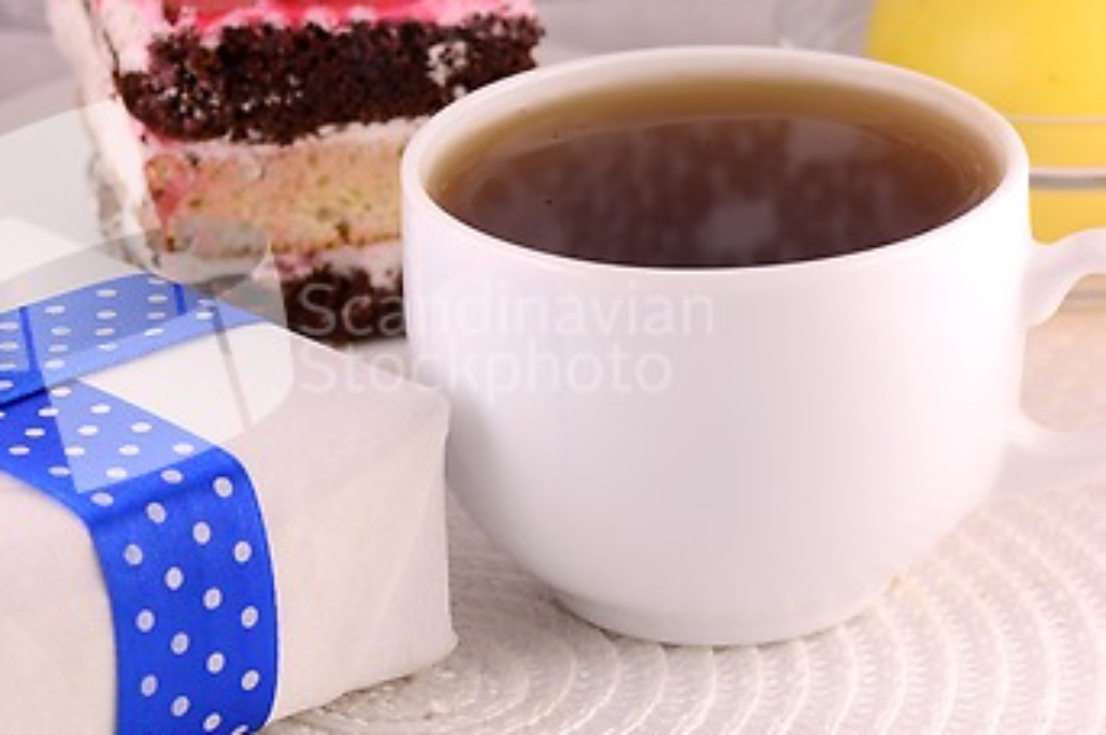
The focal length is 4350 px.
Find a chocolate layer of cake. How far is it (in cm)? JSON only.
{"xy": [317, 75], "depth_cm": 72.4}
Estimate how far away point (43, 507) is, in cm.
58.1
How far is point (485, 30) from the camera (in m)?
0.721
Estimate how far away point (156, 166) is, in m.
0.727
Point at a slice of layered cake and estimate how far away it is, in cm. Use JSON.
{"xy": [282, 56], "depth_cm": 72.1}
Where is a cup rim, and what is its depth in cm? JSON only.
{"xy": [704, 59], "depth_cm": 63.9}
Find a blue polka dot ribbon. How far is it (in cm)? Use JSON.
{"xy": [1, 423], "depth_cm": 60.4}
